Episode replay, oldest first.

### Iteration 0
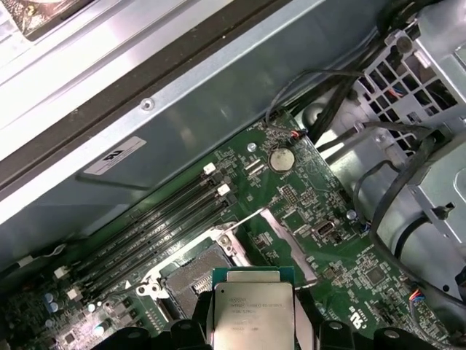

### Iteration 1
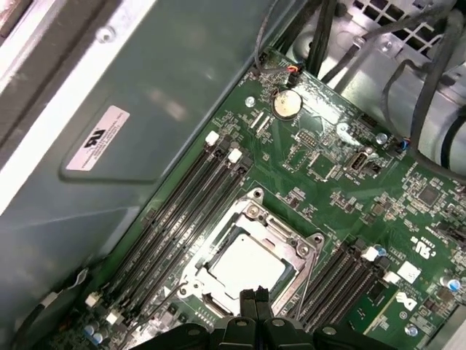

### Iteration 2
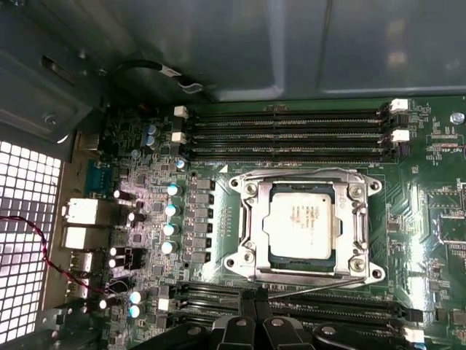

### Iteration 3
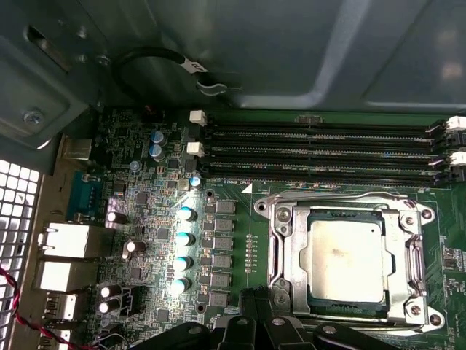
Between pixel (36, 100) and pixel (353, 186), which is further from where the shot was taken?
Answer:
pixel (353, 186)
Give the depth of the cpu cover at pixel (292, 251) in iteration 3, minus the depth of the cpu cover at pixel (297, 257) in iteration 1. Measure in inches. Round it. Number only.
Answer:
-2
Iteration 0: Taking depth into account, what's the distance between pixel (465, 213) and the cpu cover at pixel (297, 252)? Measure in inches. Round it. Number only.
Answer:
5
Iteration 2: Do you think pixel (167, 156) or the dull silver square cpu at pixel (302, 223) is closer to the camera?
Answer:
dull silver square cpu at pixel (302, 223)
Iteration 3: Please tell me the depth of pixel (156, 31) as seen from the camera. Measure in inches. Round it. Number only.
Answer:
5
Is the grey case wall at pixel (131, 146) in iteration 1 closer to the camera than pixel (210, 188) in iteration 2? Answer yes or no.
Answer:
yes
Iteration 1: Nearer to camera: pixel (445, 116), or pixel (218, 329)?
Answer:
pixel (218, 329)
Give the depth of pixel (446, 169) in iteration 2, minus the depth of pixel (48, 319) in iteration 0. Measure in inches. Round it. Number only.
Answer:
-2
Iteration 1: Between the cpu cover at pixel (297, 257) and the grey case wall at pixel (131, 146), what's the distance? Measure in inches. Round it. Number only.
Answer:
5
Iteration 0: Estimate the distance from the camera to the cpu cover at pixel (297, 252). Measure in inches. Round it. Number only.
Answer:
9
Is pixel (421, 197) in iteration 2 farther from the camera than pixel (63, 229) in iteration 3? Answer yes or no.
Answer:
yes
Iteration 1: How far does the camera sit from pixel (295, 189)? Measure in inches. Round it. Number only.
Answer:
8
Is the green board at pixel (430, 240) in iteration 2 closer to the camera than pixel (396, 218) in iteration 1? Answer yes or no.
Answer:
yes
